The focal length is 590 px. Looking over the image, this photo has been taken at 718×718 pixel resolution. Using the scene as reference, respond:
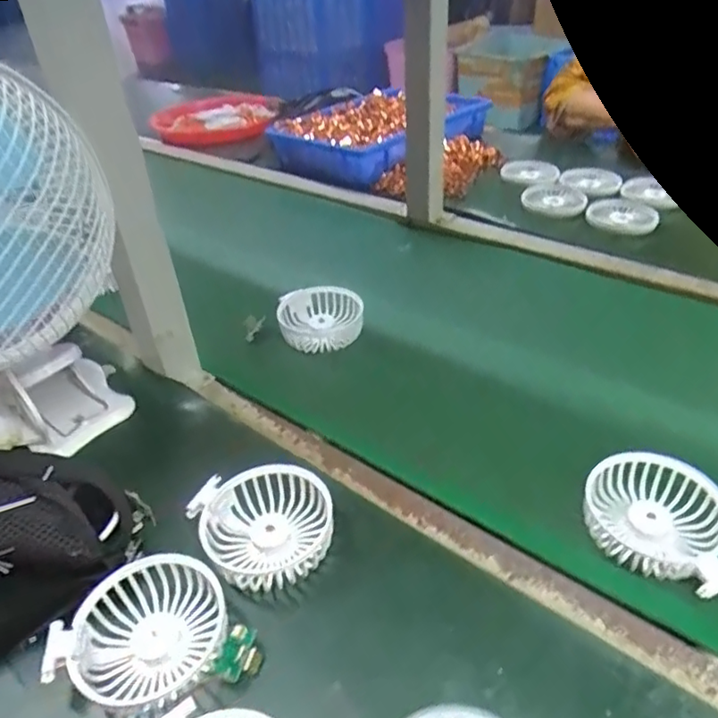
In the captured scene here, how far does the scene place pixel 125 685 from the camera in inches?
13.74

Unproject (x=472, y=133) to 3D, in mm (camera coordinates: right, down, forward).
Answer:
(205, -405, 1060)

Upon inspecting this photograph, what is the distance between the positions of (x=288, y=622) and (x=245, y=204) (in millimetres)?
656

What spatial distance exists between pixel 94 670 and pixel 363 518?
191 millimetres

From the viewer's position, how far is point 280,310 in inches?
24.21

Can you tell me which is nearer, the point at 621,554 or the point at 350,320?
the point at 621,554

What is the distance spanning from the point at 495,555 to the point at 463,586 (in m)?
0.037

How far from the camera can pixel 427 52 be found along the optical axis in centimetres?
69.4

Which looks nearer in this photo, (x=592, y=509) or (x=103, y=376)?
(x=592, y=509)

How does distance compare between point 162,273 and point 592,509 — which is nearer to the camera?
point 592,509

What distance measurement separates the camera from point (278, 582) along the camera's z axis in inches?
15.26

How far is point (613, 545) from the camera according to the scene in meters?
0.399

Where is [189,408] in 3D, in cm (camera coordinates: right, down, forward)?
(-14.9, 4.4, 51.7)

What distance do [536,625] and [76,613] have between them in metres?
0.276

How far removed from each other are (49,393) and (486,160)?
0.740 metres

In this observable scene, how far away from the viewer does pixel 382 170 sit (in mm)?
918

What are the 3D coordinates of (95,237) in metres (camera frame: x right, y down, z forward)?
(-0.191, -0.088, 0.426)

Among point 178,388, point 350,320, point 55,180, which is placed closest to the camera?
point 55,180

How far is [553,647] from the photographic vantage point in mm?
346

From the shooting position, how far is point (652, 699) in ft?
1.060

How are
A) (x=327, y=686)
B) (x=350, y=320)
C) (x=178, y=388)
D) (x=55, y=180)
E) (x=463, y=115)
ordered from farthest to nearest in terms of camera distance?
(x=463, y=115)
(x=350, y=320)
(x=178, y=388)
(x=55, y=180)
(x=327, y=686)

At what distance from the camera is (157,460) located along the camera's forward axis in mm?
482

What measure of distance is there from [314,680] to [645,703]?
185mm
